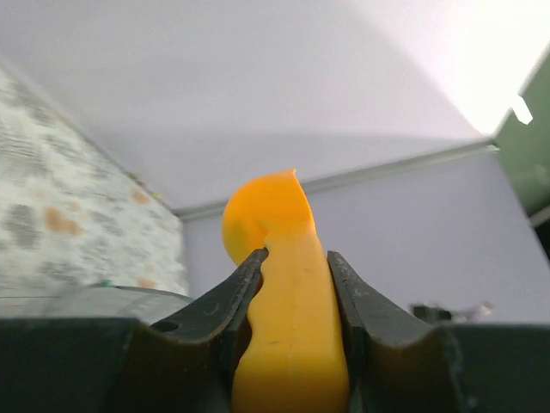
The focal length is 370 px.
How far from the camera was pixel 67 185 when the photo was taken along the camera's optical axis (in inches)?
23.75

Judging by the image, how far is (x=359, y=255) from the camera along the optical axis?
999mm

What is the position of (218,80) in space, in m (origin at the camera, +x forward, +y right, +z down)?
(0.647, -0.095, -0.217)

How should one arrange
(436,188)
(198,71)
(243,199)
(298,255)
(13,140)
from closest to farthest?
(298,255) → (243,199) → (13,140) → (198,71) → (436,188)

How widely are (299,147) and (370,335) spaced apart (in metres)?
0.853

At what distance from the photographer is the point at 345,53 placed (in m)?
0.638

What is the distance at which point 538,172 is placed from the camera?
2.004 m

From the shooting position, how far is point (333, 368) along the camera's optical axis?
69 mm

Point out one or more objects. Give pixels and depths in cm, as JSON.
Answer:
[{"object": "scoop handle", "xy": [290, 311], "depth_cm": 8.7}]

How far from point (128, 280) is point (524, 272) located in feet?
3.105

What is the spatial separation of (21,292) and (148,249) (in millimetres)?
371

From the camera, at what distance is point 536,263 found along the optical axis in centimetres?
91.1

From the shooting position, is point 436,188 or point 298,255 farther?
point 436,188

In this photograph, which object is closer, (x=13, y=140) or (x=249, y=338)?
(x=249, y=338)

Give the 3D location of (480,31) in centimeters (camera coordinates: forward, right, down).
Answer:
(63.8, 37.2, -31.6)

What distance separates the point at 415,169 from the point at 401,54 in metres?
0.472

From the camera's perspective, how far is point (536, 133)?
5.373ft

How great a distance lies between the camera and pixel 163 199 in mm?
1023
